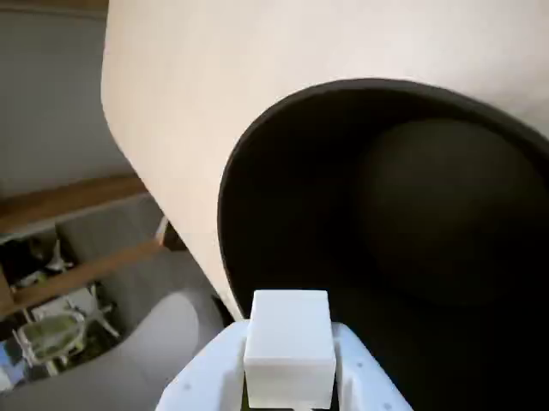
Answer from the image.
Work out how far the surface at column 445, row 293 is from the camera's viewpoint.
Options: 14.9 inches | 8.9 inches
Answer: 8.9 inches
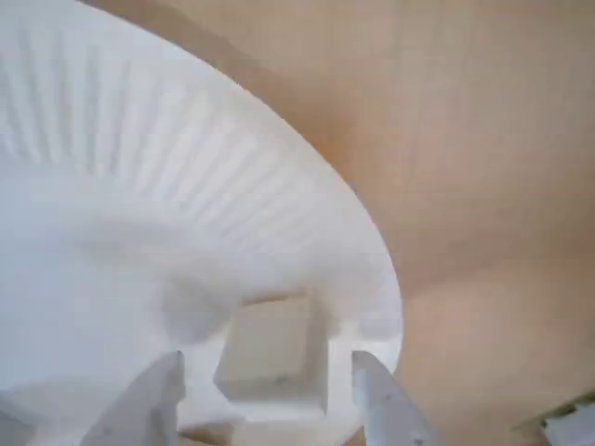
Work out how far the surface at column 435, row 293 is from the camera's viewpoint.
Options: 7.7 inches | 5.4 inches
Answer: 5.4 inches
